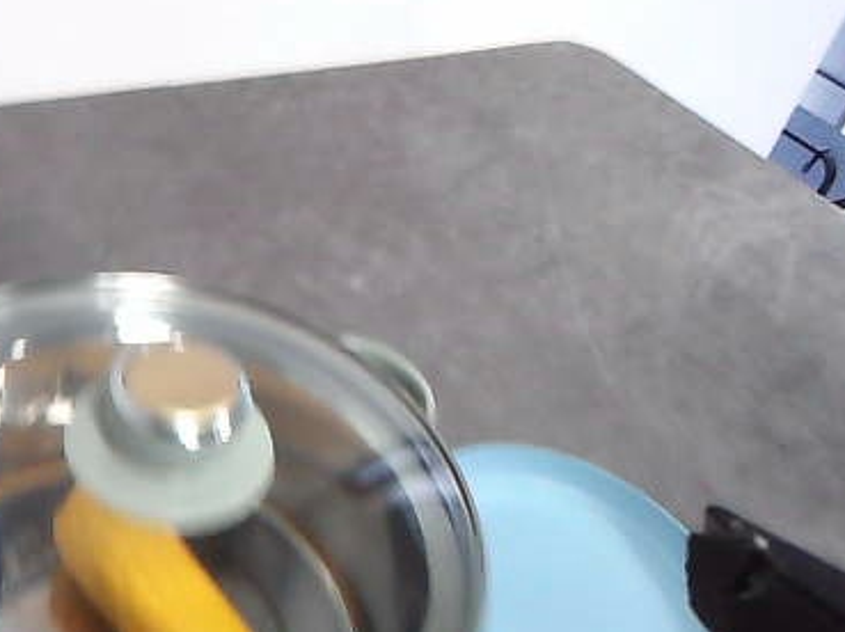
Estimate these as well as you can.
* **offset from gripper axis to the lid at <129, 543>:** Left 87 millimeters, down 149 millimeters.
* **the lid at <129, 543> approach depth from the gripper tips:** 241 millimeters.
